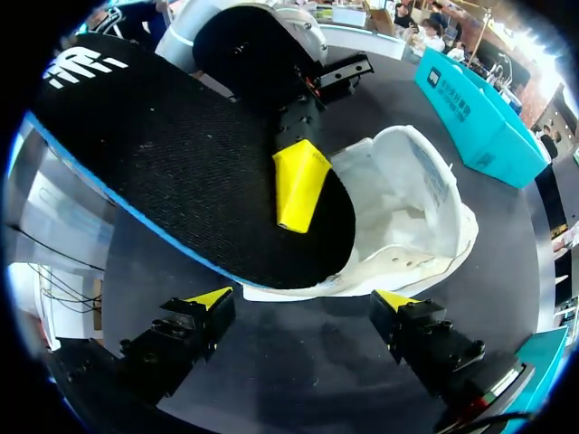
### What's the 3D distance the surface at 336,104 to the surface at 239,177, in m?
0.328 metres

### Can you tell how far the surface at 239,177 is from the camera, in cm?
7.0 centimetres

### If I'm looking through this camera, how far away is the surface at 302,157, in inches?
3.2 inches

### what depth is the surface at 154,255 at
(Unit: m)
0.198 metres

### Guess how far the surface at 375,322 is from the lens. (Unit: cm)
9.3 centimetres

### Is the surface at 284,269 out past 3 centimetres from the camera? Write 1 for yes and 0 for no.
1

